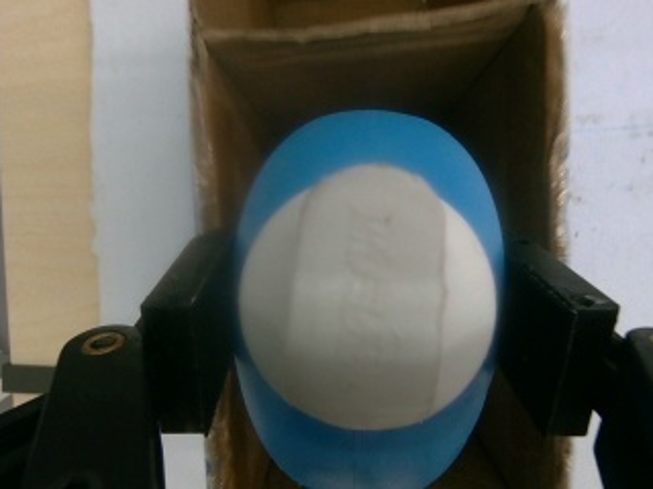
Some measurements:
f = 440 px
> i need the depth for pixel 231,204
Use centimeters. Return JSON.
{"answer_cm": 13.9}
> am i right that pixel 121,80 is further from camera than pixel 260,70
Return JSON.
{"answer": true}
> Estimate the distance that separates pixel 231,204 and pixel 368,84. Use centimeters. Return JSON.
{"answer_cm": 7.0}
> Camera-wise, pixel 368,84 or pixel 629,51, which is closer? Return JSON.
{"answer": "pixel 368,84"}
